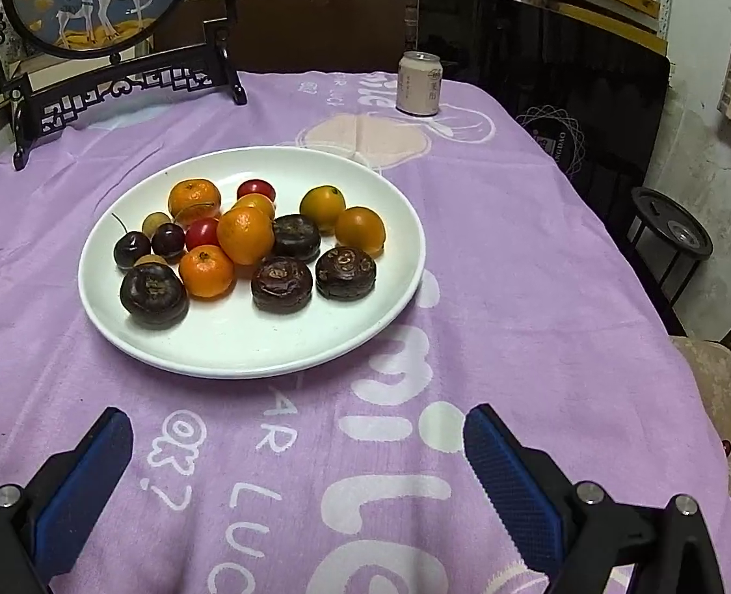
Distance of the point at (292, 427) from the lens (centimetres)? 21.0 cm
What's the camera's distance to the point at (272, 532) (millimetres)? 168 mm
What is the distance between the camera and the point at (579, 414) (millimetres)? 223 mm
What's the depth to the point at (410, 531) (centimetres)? 17.4 cm
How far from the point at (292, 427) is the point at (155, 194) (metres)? 0.244 m
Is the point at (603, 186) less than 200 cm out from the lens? Yes
